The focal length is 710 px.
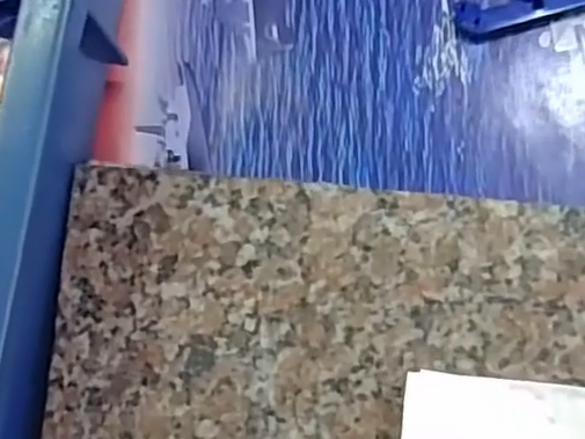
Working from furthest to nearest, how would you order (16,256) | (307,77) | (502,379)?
(307,77)
(502,379)
(16,256)

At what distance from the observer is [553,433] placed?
0.211 meters

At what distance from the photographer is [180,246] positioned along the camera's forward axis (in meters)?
0.235

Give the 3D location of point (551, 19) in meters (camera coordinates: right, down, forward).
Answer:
(0.090, -0.068, 0.259)

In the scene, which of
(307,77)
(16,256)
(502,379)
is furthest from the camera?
(307,77)

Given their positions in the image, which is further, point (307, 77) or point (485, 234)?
point (307, 77)

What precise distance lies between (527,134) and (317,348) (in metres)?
0.105

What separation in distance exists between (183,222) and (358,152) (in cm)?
6.8

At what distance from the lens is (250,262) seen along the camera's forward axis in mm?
232

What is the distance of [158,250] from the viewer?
0.235 meters

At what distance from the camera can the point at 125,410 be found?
22.9 cm

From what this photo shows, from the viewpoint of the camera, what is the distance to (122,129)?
0.267 m

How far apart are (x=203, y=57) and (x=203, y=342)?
0.107 m

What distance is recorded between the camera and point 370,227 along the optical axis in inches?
9.05

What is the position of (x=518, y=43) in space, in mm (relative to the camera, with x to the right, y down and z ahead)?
(79, -61, 260)

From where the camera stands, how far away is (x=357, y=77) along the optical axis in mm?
262

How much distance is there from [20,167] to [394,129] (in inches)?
5.08

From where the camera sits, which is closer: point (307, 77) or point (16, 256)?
point (16, 256)

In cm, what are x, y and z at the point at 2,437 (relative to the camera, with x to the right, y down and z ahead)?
(-8.1, 6.1, 19.2)

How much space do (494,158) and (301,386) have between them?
104mm

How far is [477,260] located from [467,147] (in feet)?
0.158

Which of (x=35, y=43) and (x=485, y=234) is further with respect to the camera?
(x=485, y=234)

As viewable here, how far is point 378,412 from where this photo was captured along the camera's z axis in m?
0.221
